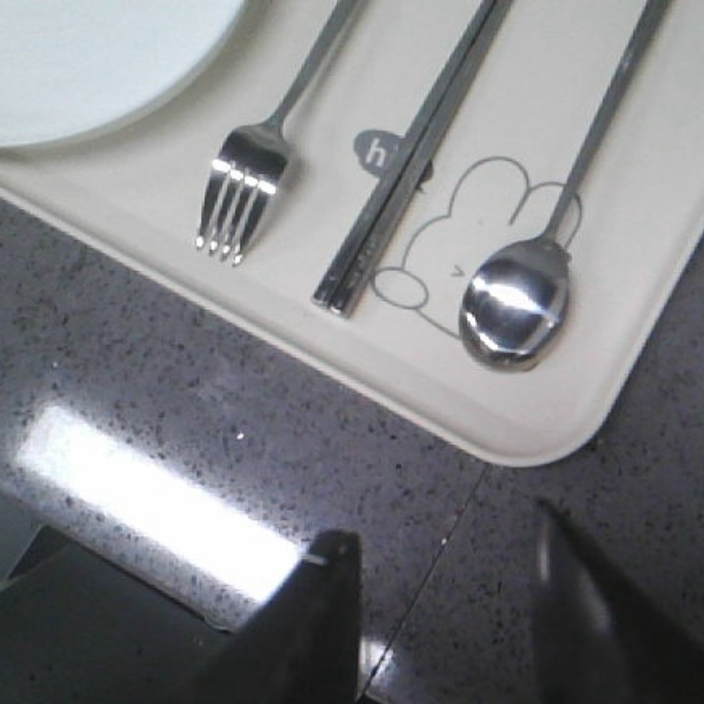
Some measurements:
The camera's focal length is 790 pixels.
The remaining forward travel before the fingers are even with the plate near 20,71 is 21.8 cm.
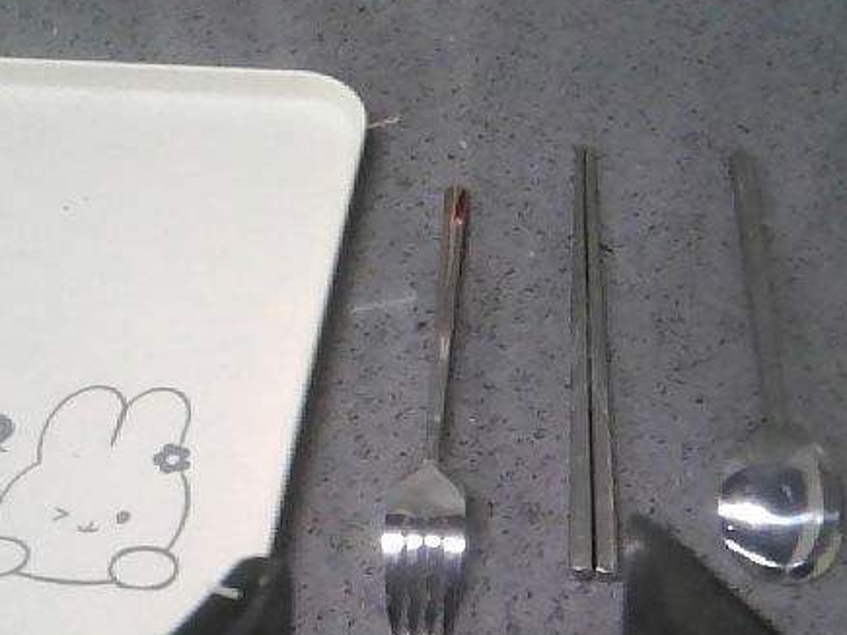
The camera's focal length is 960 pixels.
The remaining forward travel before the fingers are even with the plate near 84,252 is 25.7 cm.
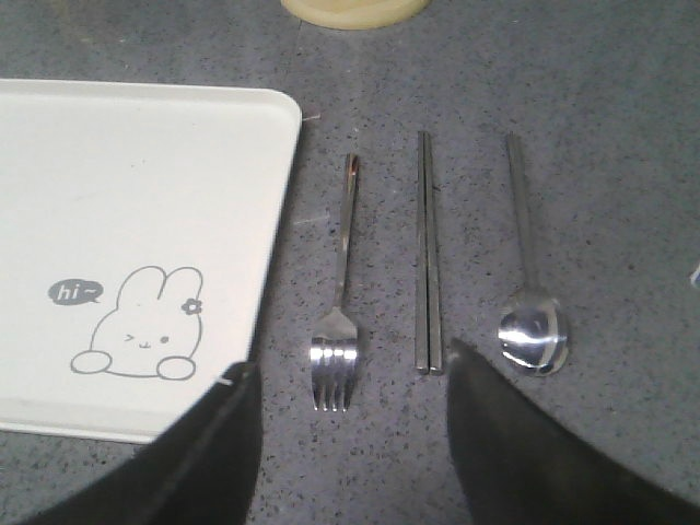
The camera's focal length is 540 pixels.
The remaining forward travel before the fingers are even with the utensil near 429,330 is 16.3 cm.
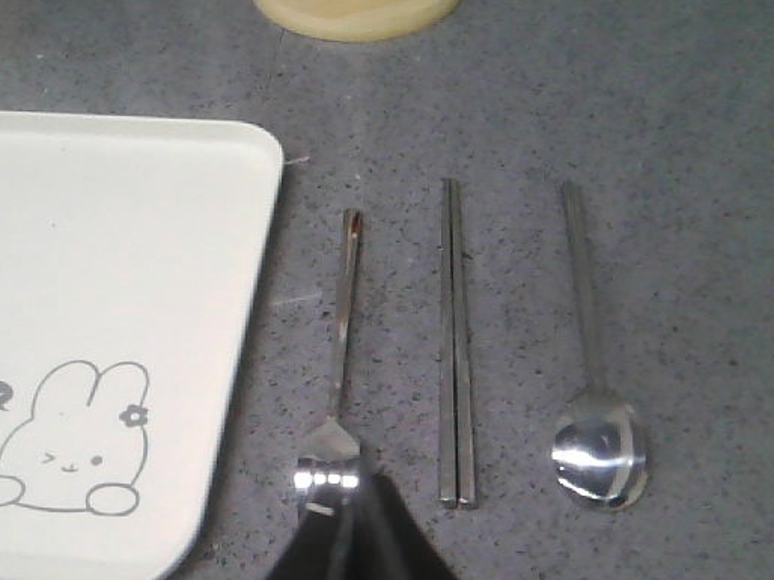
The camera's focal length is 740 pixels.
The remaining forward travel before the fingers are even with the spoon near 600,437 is 16.9 cm.
